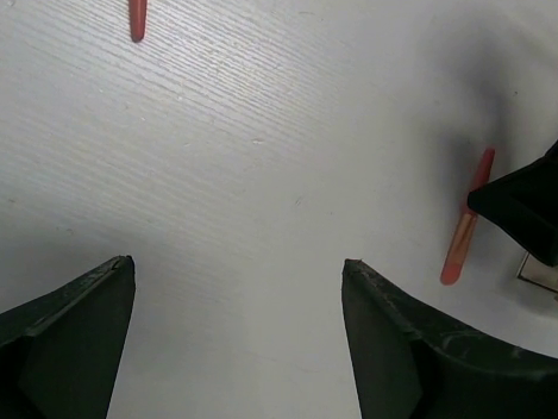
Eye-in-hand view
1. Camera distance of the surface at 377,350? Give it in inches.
approx. 4.2 inches
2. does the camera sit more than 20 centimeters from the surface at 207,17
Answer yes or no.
yes
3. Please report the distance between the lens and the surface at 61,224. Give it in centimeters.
approx. 26.0 centimeters
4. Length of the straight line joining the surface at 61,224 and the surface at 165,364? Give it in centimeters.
approx. 11.2 centimeters
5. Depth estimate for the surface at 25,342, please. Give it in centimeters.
approx. 7.9 centimeters
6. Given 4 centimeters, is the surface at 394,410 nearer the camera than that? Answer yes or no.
no
